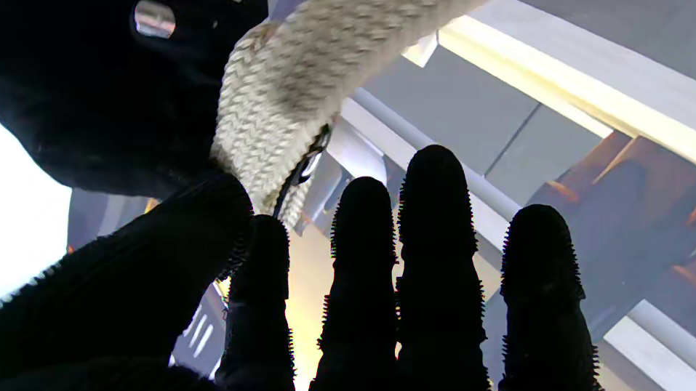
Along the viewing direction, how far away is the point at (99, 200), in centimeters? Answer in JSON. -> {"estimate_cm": 103.6}
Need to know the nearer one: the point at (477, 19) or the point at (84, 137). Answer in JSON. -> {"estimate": "point at (84, 137)"}
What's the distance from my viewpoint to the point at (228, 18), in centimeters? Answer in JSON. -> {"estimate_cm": 16.4}
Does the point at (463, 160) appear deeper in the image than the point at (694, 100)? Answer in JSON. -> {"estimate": true}
